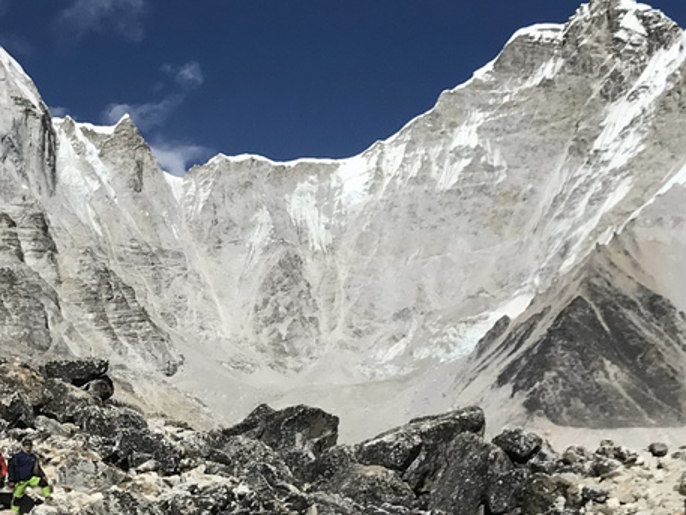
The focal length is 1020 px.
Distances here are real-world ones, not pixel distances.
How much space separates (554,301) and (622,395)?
13.6m

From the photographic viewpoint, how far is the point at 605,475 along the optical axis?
61.7 ft

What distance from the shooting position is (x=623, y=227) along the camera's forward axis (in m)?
80.6

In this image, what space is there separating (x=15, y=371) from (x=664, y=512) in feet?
49.3

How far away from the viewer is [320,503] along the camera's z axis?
16.5 metres

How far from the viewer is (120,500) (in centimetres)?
1381

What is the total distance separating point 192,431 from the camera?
97.2 ft

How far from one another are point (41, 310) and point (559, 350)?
129 feet

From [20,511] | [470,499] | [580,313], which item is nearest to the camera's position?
[20,511]

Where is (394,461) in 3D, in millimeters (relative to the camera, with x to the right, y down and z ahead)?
(966, 3959, 19768)

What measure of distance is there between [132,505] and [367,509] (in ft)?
14.0

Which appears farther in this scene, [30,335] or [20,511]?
[30,335]

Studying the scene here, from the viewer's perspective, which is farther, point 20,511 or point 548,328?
point 548,328

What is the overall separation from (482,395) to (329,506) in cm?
5216

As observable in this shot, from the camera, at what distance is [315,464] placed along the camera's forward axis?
20628mm

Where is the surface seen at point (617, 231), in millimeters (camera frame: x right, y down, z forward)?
(20982, -1881, 81143)

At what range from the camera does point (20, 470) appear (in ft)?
50.6

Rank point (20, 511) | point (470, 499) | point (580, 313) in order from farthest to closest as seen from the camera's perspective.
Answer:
1. point (580, 313)
2. point (470, 499)
3. point (20, 511)

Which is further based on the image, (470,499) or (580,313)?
(580,313)

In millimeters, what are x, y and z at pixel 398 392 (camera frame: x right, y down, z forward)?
(4250, 10625, 80237)

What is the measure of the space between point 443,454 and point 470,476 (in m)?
0.98

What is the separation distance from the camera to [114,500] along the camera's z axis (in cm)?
1367

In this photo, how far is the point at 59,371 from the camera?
2791 cm
